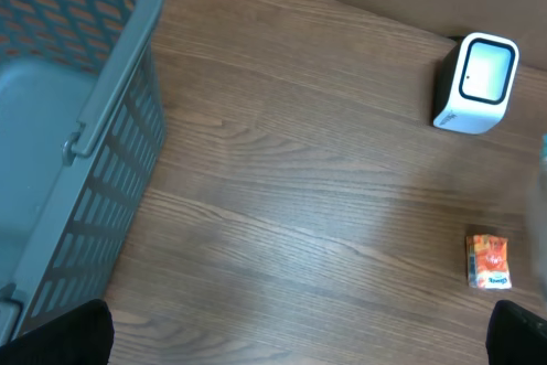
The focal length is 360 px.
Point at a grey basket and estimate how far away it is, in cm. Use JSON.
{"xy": [53, 120], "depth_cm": 47.2}
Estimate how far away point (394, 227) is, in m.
0.527
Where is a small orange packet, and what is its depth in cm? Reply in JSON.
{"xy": [486, 247], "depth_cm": 51.1}
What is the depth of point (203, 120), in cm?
51.7
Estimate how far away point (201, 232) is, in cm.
48.8
